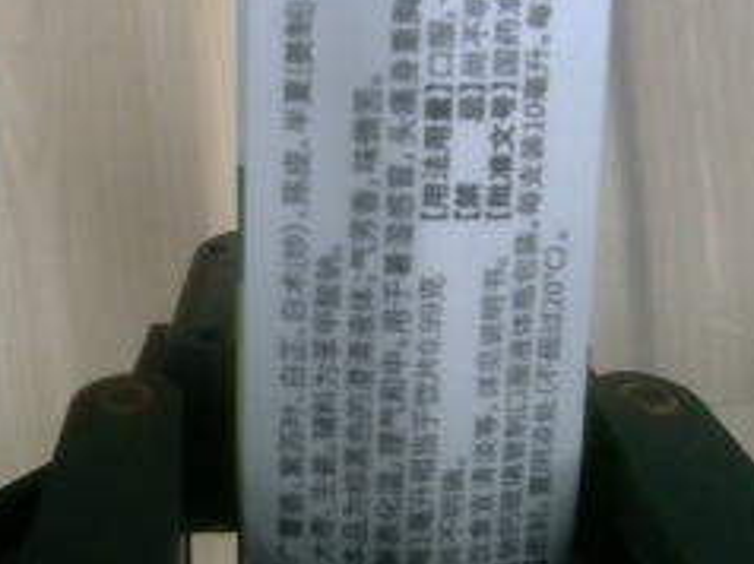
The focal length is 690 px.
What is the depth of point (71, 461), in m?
0.065
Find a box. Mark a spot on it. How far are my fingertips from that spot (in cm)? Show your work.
Where the fingertips would meet: pixel (334, 290), depth ≈ 11.2 cm
Box: pixel (426, 210), depth ≈ 6.1 cm
Forward = object depth - fingertip depth = 6.1 - 11.2 = -5.1 cm
Right of the fingertips ≈ 0.4 cm
Down from the fingertips ≈ -1.1 cm
Total distance = √(forward² + right² + down²) = √((-5.1)² + 0.4² + (-1.1)²) = 5.2 cm
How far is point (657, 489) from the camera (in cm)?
6.1
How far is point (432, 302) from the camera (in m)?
0.062
